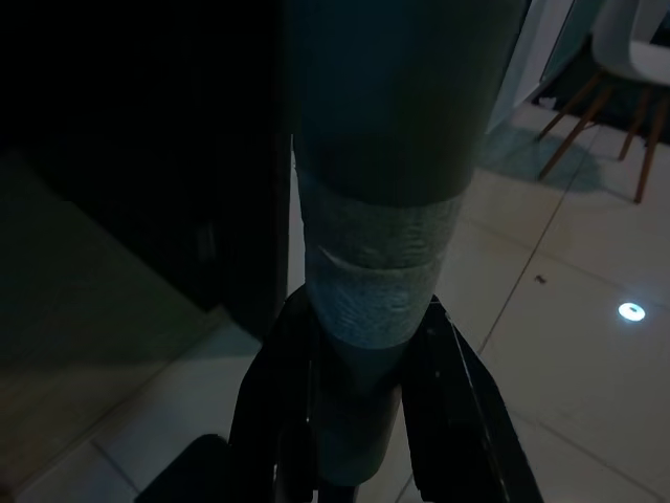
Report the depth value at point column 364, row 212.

0.056 meters.

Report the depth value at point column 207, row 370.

0.879 meters.

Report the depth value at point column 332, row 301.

0.067 meters.

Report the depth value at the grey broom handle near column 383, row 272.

0.060 meters.

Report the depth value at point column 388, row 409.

0.087 meters.

